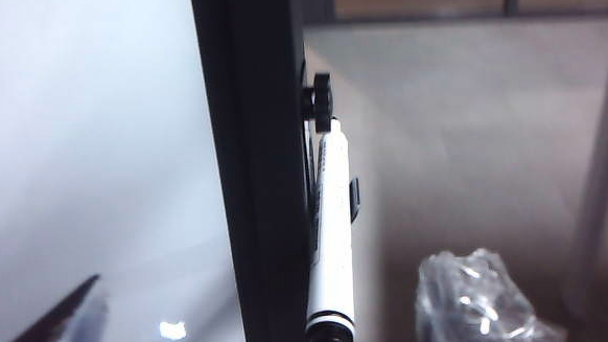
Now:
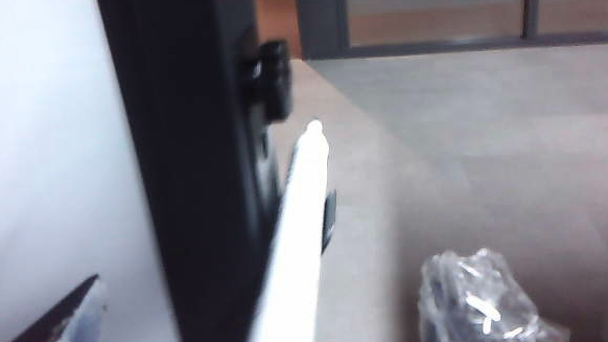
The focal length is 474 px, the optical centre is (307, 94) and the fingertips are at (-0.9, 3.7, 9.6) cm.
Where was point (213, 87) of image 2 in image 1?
[284, 110]
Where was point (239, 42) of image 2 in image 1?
[303, 78]
